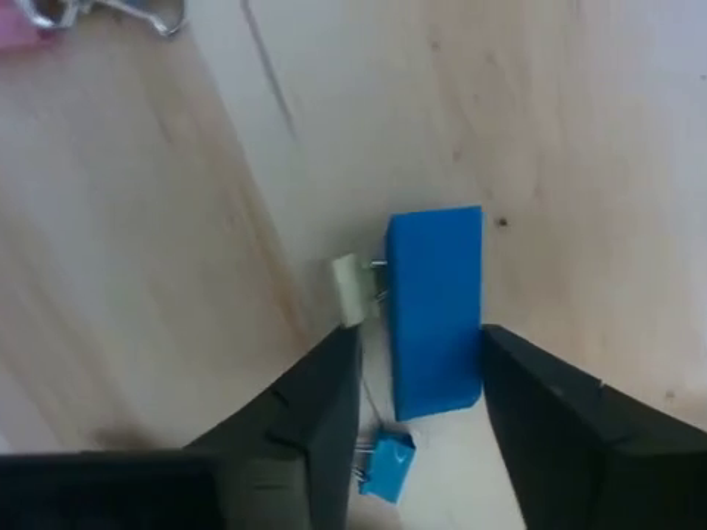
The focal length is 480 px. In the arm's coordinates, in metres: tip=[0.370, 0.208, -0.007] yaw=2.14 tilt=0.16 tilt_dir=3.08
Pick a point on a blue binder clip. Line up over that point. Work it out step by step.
Blue binder clip: at (435, 306)
Where the gripper would land: (430, 347)
Error right in the image ≈ -0.002 m
Error up in the image ≈ 0.014 m
Image right, in the arm's axes = (cos(yaw), sin(yaw)) = (cos(2.14), sin(2.14)) = (-0.539, 0.842)
Image up, in the arm's axes = (-sin(yaw), cos(yaw)) = (-0.842, -0.539)
Move = error right × image right + error up × image up = -0.002 × (-0.539, 0.842) + 0.014 × (-0.842, -0.539) = (-0.011, -0.009) m
Goal = tip + move = (0.370, 0.208) + (-0.011, -0.009) = (0.359, 0.199) m
Distance to move = √((-0.011)² + (-0.009)²) = 0.014 m
Lined up already (within 0.02 m)? 0.014 < 0.02, so yes
